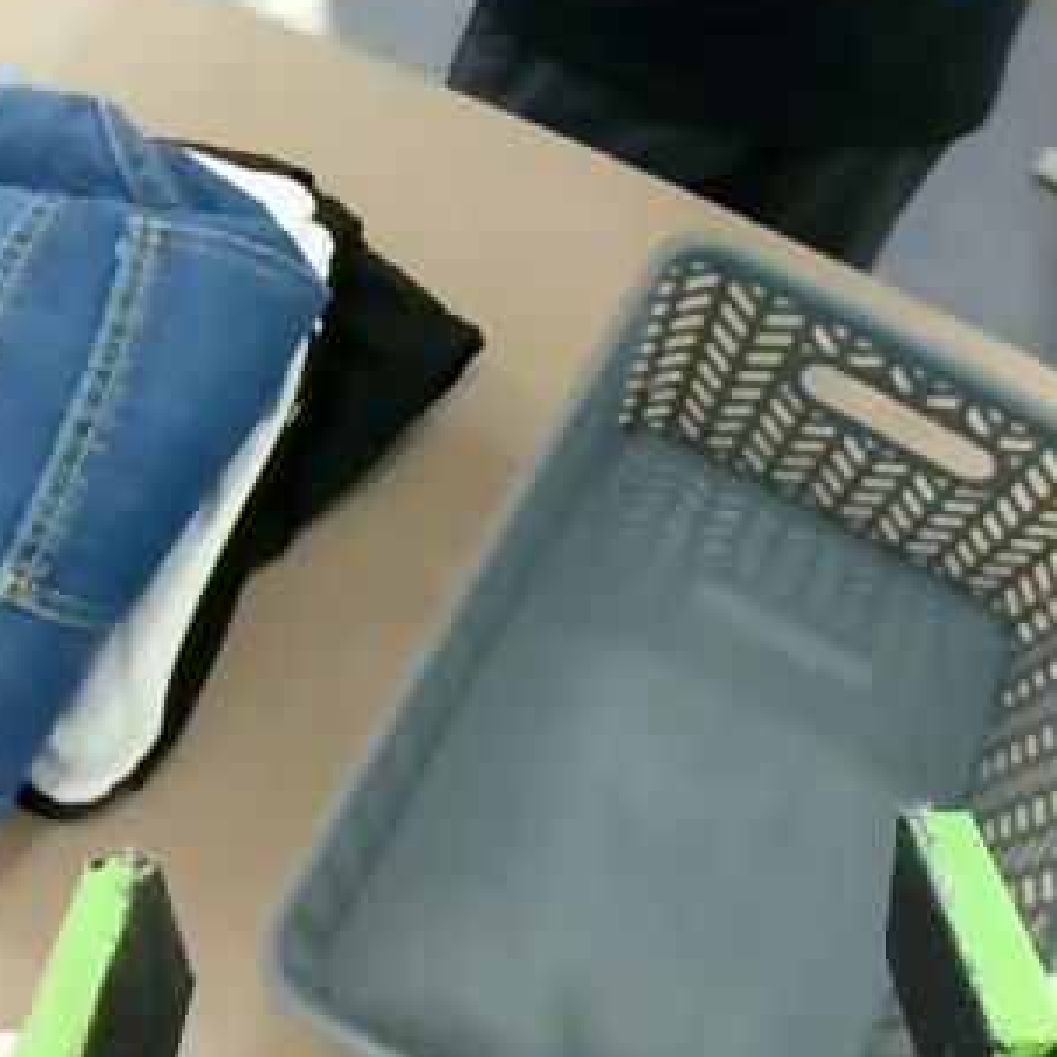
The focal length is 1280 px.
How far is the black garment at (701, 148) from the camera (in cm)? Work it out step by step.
True span: about 31.7 cm
Opposite edges: (449, 77), (903, 205)
Span in the image = sqrt((903 - 449)^2 + (205 - 77)^2) = 472 px
Depth = focal length * true span / span in the image = 1280 * 31.7 / 472 = 86.0 cm
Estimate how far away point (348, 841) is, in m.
0.377
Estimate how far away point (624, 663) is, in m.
0.508
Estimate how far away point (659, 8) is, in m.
0.667
